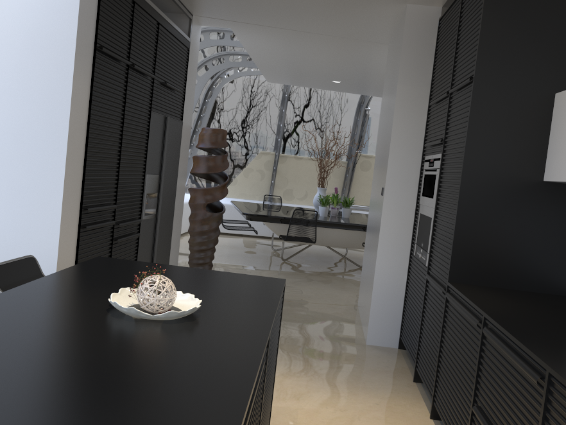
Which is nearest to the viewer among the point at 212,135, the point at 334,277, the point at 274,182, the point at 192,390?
the point at 192,390

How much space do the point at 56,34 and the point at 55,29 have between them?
27mm

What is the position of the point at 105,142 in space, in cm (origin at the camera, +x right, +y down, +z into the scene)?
(-126, -50, 403)

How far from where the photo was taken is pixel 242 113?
11201mm

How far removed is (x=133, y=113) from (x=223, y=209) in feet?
8.69

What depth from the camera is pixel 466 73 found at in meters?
3.59

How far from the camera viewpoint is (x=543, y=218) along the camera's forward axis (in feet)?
11.1

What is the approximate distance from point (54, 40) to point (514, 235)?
301 centimetres

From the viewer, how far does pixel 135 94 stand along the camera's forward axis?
14.8 ft

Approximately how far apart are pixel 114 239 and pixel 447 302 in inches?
99.4

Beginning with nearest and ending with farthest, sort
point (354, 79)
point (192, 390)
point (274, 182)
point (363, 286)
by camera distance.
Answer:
point (192, 390), point (363, 286), point (354, 79), point (274, 182)

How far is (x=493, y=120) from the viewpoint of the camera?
3.37 m

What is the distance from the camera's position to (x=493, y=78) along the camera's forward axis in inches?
132

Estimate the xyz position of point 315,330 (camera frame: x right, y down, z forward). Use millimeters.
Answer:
(294, 1074, 5183)

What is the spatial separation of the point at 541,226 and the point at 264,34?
402cm

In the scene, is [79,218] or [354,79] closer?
[79,218]

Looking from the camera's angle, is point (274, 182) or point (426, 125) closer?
point (426, 125)

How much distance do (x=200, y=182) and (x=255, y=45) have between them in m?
5.05

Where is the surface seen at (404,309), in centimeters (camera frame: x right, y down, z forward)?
(103, 82, 484)

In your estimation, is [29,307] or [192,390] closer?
[192,390]

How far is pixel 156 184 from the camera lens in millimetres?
5194

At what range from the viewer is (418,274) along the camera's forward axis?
14.5ft

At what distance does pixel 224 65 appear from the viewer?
30.8ft
